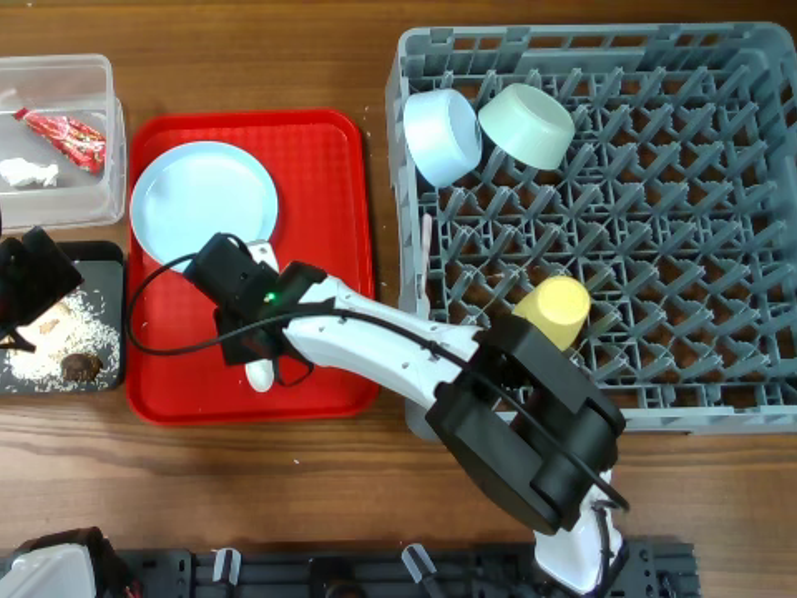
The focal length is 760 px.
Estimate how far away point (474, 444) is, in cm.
46.5
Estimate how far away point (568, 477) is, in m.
0.485
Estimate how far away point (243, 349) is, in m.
0.812
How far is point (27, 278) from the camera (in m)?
0.668
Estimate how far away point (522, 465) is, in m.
0.474
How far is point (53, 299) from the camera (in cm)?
67.4
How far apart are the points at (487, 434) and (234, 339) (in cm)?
39.3
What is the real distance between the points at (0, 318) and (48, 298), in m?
0.056
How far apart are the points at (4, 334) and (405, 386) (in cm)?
36.0
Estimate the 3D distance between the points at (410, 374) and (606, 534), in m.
0.251
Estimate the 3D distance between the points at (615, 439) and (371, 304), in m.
0.194
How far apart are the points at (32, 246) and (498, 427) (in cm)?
45.1
